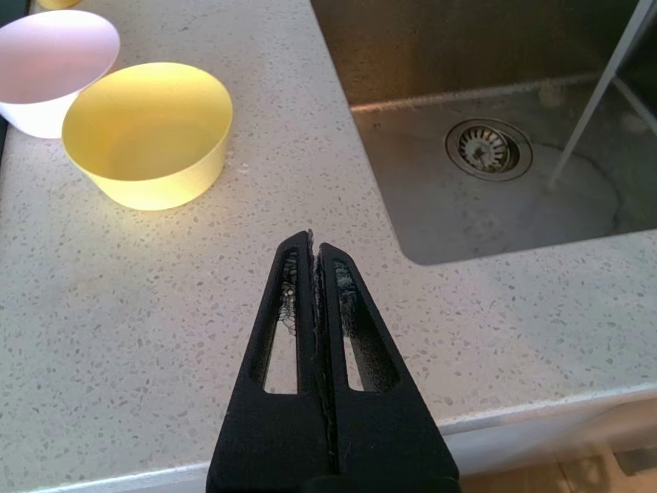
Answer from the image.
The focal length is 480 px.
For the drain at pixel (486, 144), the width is 11.4cm.
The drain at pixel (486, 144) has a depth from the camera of 66.3cm.
